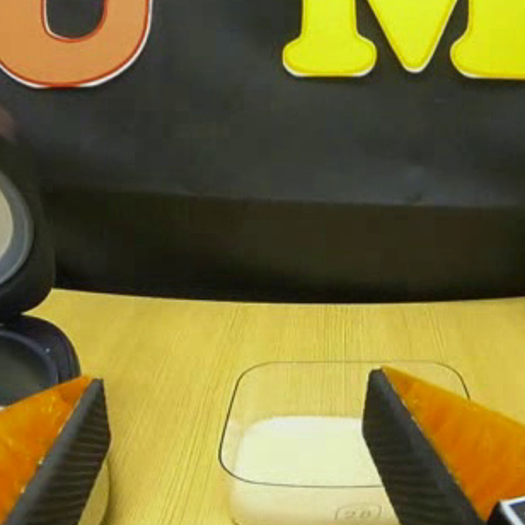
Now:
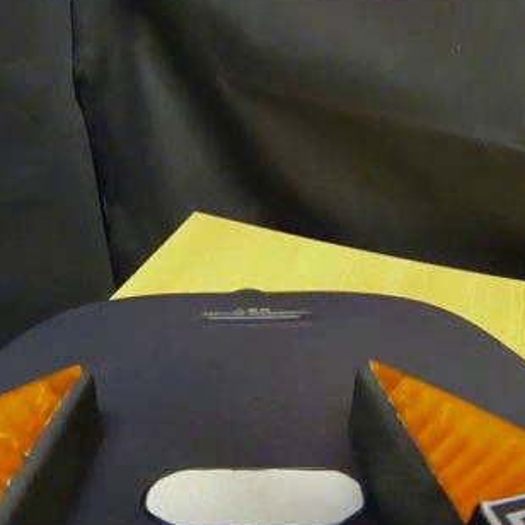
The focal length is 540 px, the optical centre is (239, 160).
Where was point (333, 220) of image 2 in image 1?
[75, 272]
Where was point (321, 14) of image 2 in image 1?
[41, 114]
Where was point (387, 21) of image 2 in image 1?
[85, 113]
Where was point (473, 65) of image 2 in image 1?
[145, 137]
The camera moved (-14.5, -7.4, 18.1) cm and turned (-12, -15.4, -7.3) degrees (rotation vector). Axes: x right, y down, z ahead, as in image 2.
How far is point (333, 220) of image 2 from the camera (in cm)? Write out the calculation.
Match in image 1: (75, 272)
Lens distortion: too large to triangulate
Depth ≈ 62.9 cm
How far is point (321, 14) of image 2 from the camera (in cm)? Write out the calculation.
Match in image 1: (41, 114)
Lens distortion: too large to triangulate
Depth ≈ 52.5 cm
